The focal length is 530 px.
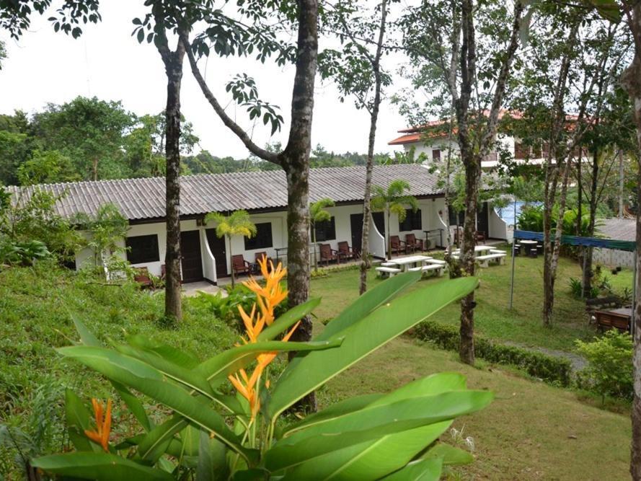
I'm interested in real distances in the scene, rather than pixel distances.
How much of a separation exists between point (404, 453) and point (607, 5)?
3464 millimetres

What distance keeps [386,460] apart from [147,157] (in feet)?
74.6

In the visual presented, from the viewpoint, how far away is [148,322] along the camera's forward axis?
25.2 feet

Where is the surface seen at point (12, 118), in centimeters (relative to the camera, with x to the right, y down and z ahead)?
(-1558, -616, 2650)

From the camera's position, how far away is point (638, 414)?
119 inches

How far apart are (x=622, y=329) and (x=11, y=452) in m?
10.8

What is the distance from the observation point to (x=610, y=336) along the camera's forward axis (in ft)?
28.4

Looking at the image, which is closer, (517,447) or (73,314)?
(73,314)

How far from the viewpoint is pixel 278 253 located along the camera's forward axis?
1857cm

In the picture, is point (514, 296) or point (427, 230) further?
point (427, 230)

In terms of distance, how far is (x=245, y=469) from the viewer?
1094mm

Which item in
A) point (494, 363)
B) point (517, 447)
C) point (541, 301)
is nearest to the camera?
point (517, 447)

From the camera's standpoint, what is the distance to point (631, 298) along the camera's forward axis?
468 inches

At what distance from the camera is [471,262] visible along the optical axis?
27.2ft

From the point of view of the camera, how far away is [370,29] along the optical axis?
11.6 m

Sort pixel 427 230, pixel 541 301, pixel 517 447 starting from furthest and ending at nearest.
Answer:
pixel 427 230, pixel 541 301, pixel 517 447

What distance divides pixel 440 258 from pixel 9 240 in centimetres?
1414

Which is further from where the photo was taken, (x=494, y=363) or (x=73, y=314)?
(x=494, y=363)

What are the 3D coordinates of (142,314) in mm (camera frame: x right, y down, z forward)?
(-2681, 1117, 7926)

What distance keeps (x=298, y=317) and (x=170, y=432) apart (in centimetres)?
40

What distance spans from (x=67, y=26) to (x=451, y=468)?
217 inches

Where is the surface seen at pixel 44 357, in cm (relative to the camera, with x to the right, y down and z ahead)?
(-253, 107, 481)

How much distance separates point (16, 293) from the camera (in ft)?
23.4
